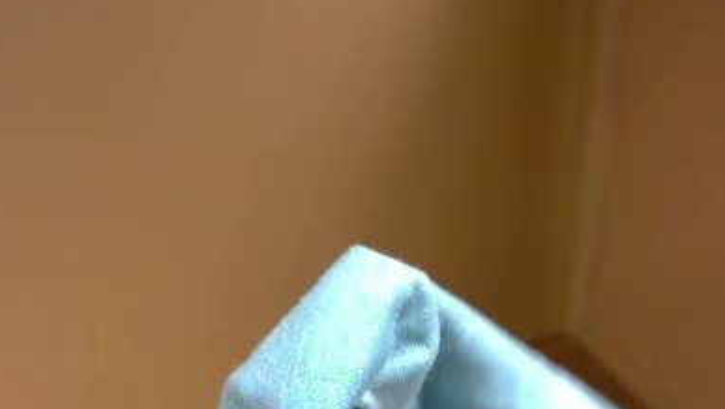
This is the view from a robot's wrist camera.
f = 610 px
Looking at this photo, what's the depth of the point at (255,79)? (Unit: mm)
551 mm.

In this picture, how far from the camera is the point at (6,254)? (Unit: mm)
532 mm.

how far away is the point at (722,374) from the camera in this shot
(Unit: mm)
666 mm.

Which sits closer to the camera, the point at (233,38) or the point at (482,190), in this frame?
The point at (233,38).

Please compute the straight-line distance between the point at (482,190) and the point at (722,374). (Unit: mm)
313 mm.

